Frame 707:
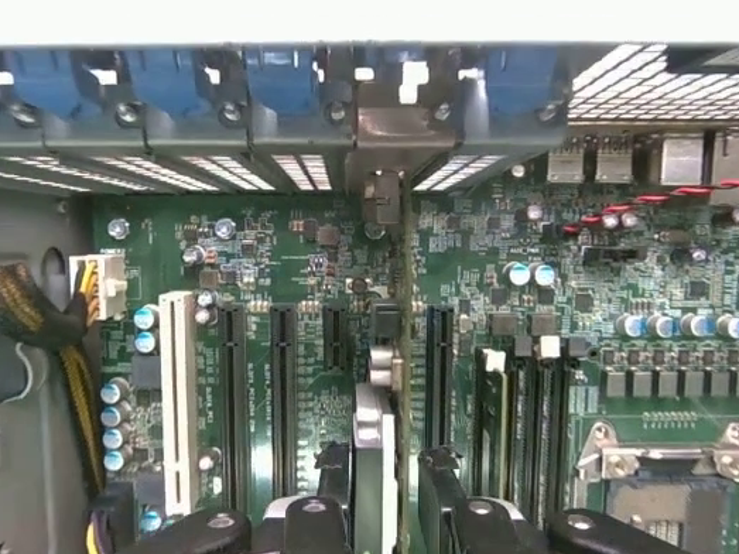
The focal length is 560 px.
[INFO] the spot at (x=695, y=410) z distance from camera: 22.8 centimetres
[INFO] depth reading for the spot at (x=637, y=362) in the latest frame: 22.6 centimetres
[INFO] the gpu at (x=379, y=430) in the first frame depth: 15.2 centimetres
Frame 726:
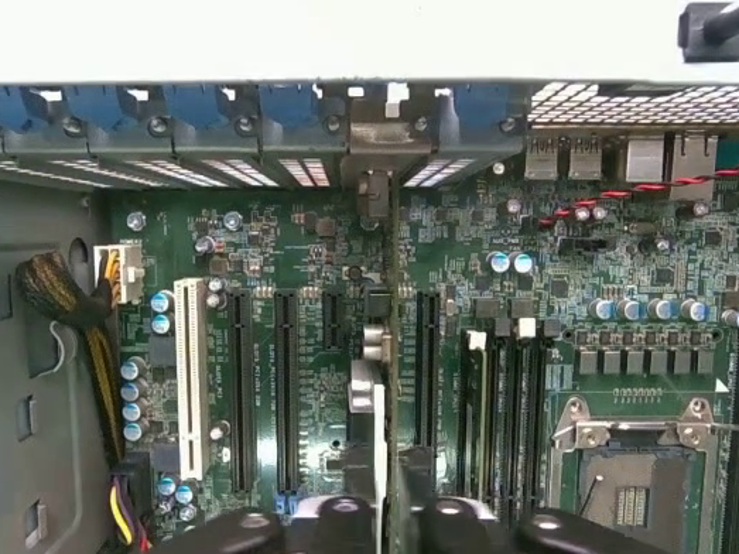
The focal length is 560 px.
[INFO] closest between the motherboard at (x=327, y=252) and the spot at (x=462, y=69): the spot at (x=462, y=69)
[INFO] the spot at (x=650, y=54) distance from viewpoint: 9.1 centimetres
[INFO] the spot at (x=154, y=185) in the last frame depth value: 21.6 centimetres
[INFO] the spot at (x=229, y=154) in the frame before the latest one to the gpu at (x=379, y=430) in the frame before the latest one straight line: 8.2 centimetres
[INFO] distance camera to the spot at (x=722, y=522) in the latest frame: 25.7 centimetres
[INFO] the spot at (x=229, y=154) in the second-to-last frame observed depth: 12.3 centimetres
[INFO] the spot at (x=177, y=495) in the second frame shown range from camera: 24.3 centimetres
